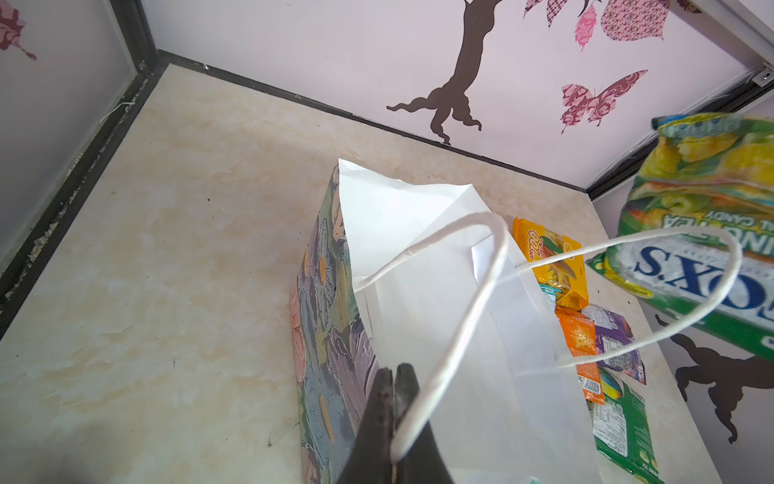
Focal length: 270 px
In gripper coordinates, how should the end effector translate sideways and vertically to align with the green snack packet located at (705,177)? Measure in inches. right: 8.8 / up: 1.3
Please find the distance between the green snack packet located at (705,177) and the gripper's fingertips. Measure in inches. 10.2
